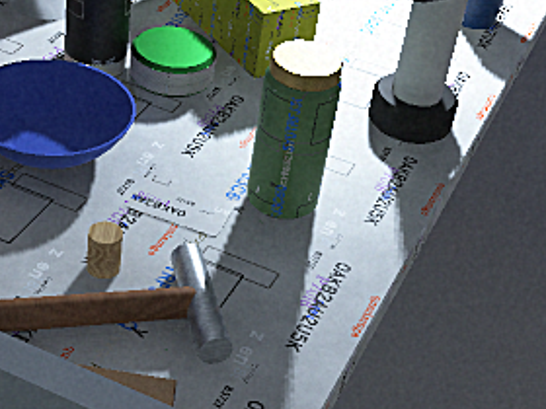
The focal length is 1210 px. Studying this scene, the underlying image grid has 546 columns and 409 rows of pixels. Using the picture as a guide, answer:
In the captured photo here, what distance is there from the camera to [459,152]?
1.188m

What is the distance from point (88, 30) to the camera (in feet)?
3.839

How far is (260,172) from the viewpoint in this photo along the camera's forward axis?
3.423 ft

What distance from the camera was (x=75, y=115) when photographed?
3.731ft

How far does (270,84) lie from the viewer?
3.264 ft

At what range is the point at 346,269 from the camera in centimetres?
102.6
